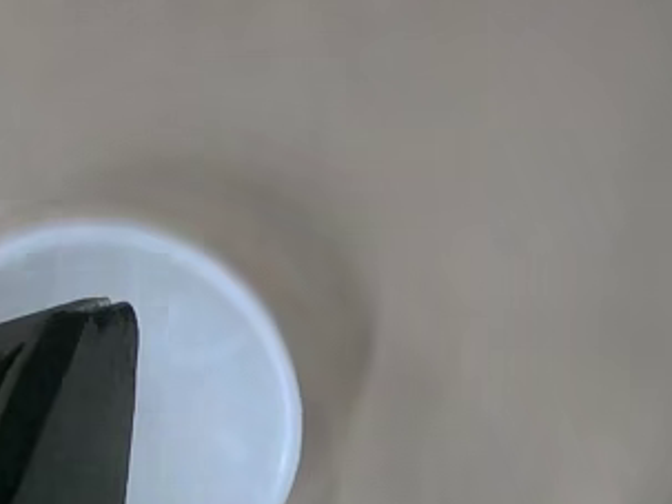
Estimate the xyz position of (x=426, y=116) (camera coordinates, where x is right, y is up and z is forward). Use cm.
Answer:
(1.4, 2.1, 13.6)

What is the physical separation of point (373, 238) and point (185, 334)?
1.36 inches

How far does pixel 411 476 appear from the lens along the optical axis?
0.149 metres

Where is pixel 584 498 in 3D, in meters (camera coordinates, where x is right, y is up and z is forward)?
(0.043, -0.043, 0.150)

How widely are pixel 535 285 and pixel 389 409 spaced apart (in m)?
0.032

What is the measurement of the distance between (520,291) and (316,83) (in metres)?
0.047

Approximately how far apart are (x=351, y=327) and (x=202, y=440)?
31 mm

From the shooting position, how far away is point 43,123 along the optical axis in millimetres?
137

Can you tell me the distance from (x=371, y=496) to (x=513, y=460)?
2.5cm

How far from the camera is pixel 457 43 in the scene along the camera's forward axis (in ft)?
0.438

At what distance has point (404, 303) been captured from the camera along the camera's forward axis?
142 mm

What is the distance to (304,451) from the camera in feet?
0.483

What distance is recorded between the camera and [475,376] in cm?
14.5

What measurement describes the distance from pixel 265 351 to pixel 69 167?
4.3 cm

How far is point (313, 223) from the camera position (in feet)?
0.458

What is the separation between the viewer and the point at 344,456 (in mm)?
148

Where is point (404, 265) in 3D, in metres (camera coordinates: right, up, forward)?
(0.011, -0.002, 0.141)

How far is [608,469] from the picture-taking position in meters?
0.148
